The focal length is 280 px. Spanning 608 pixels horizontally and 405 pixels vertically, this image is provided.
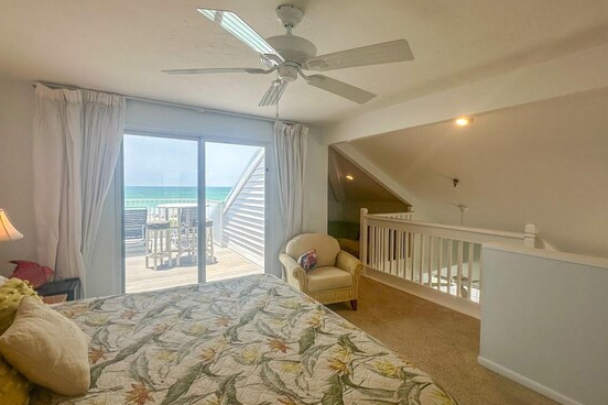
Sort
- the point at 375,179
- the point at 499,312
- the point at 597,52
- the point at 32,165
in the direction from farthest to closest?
1. the point at 375,179
2. the point at 32,165
3. the point at 499,312
4. the point at 597,52

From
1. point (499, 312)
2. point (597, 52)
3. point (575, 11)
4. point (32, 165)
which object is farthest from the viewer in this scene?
point (32, 165)

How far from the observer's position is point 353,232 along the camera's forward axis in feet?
20.1

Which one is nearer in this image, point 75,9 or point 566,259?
point 75,9

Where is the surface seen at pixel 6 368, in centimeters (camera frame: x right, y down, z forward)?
(-99, 55, 97)

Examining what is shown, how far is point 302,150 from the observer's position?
3.90 m

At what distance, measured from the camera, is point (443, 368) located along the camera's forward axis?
2199 millimetres

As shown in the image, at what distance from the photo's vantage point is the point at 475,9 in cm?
139

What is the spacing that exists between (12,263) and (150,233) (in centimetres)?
111

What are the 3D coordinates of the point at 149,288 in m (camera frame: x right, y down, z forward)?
(-1.79, 1.00, 3.31)

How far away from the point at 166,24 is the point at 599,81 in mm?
2684

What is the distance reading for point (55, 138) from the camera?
2.64m

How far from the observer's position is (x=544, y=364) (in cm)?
192

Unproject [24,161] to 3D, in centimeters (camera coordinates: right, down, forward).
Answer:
(-261, -39, 267)

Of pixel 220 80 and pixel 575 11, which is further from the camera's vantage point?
pixel 220 80

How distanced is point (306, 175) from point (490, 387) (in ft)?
9.80

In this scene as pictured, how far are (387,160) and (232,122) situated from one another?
239 cm

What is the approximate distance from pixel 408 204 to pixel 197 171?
3565 mm

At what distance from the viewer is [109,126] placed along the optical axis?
2.85 meters

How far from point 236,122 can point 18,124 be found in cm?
204

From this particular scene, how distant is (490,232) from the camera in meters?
2.89

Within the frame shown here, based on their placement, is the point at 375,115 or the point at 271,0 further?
the point at 375,115

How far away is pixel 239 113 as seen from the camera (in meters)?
3.51
